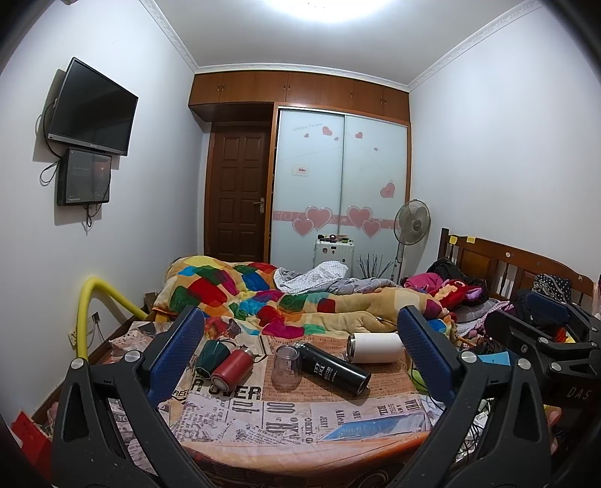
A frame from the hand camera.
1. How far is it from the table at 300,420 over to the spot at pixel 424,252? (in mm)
2139
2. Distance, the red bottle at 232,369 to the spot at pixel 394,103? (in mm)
2896
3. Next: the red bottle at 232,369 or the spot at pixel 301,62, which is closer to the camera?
red bottle at 232,369
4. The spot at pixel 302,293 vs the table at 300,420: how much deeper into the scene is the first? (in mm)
787
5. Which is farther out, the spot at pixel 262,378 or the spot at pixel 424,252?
spot at pixel 424,252
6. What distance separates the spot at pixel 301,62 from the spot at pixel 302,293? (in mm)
2376
